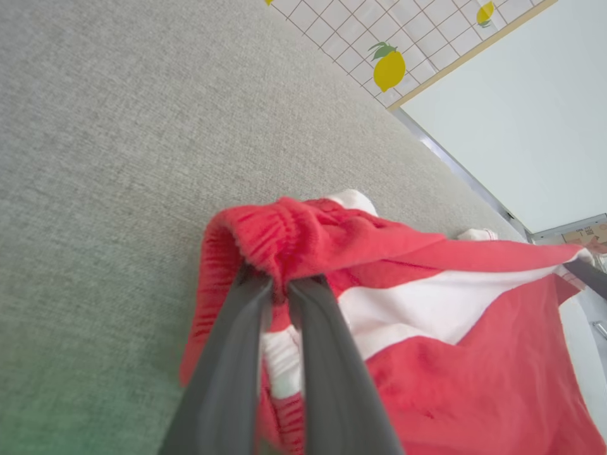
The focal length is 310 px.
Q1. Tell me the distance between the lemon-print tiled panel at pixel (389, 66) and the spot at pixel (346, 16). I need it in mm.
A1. Roughly 159 millimetres

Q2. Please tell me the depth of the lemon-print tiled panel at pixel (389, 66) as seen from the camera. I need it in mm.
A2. Roughly 736 millimetres

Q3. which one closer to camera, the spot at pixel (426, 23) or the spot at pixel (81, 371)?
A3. The spot at pixel (81, 371)

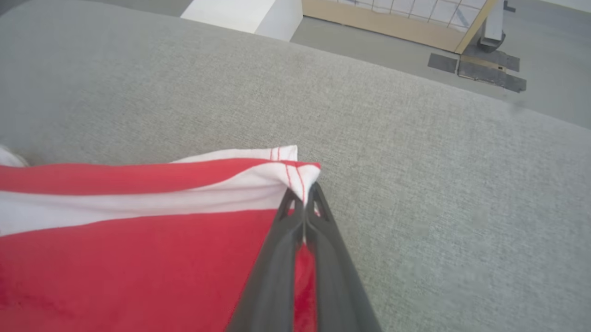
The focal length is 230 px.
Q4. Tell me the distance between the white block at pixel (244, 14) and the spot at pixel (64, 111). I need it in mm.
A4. Roughly 467 millimetres

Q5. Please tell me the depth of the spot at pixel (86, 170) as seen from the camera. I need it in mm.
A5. Roughly 149 millimetres

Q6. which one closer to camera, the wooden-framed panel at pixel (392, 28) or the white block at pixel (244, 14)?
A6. The white block

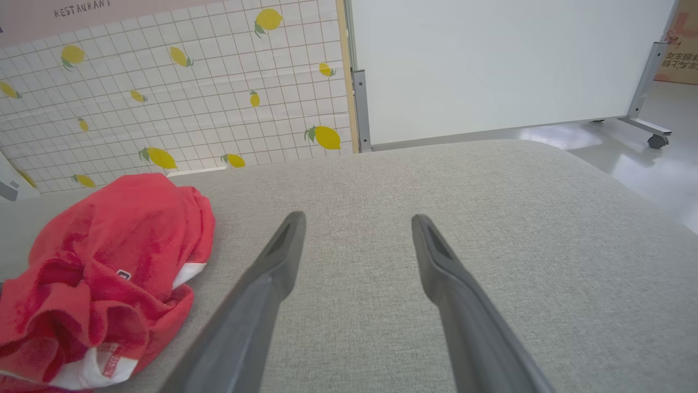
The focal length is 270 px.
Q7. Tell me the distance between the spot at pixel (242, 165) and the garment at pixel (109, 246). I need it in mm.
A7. Roughly 829 millimetres

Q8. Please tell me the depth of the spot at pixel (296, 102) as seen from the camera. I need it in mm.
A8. Roughly 843 millimetres

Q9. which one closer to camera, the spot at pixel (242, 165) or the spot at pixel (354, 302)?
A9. The spot at pixel (354, 302)

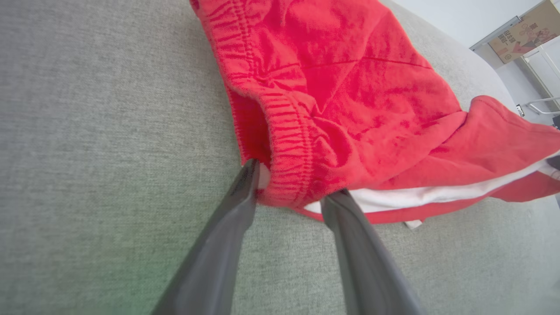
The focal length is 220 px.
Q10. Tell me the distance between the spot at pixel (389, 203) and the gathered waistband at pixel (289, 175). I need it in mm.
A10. Roughly 89 millimetres

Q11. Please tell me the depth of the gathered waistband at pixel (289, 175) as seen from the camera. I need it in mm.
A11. Roughly 89 millimetres

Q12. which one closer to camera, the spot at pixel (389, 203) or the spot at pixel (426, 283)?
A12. The spot at pixel (389, 203)

